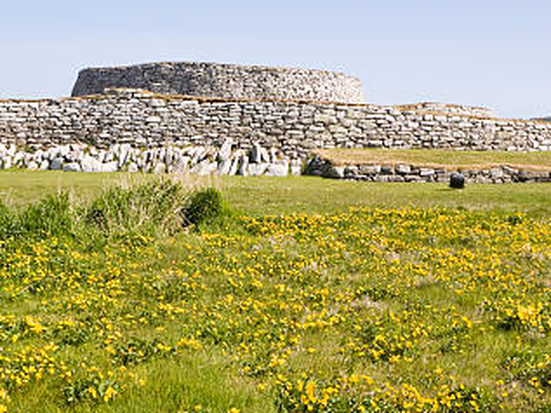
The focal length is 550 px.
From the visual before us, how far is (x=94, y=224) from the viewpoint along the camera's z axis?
39.8 feet

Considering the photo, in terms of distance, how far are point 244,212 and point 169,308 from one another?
813cm

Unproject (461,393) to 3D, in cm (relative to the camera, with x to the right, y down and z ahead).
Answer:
(192, 197, 592)

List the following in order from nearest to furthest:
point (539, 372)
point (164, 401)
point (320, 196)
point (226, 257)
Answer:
point (164, 401), point (539, 372), point (226, 257), point (320, 196)

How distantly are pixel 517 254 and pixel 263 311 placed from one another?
617 centimetres

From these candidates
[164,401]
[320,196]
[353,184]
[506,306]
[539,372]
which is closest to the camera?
[164,401]

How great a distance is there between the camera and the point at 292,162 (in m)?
31.0

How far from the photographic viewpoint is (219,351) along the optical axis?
656 cm

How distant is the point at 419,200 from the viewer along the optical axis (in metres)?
19.2

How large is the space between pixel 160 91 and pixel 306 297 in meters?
43.0

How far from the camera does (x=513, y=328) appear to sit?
798 cm

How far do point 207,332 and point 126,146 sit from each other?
25092 millimetres

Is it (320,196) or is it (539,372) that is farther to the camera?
(320,196)

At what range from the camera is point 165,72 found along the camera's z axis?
160 feet

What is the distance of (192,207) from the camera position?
13367 millimetres

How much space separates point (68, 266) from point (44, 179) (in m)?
14.0

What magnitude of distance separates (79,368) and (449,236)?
934cm

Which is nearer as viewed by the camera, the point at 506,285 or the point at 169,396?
the point at 169,396

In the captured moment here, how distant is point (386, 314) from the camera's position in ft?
26.6

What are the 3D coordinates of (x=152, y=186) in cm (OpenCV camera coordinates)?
(-311, -50, 1364)

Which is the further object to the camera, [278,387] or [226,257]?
[226,257]

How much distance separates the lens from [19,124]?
31853 millimetres

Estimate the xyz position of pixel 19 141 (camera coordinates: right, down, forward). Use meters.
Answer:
(-15.25, -3.93, 31.68)
